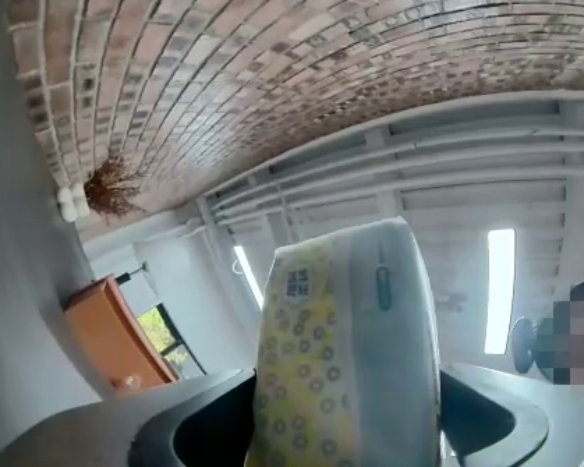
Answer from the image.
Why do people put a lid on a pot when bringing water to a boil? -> A lid keeps the heat in, so the water boils faster.
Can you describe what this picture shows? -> A gripper holds a soft plastic-wrapped pack with a yellow patterned side, in a tilted view of a room with a brick wall, white beams and bright lights.
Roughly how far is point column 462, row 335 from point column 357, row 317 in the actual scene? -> 2490 mm
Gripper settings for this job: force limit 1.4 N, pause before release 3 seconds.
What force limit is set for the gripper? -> The force limit is 1.4 N.
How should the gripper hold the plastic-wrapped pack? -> Grip it gently but firmly on both sides so it doesn't slip or get crushed.
